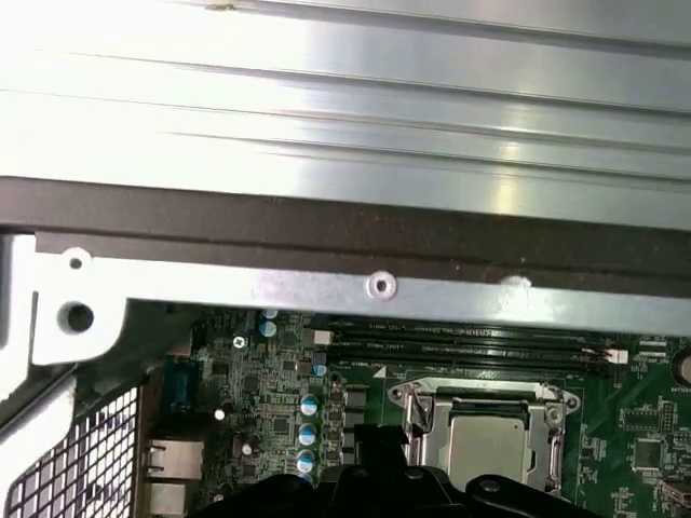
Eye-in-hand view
Q1. In this image, is the spot at (x=104, y=457) over 30 centimetres away from the camera?
A1. no

Q2. distance the spot at (x=104, y=457) and the spot at (x=241, y=127)
Use cm.
A2. roughly 16.6 centimetres

Q3. Checking: how far is the spot at (x=406, y=468) from the spot at (x=212, y=62), in cm?
A3. roughly 21.8 centimetres

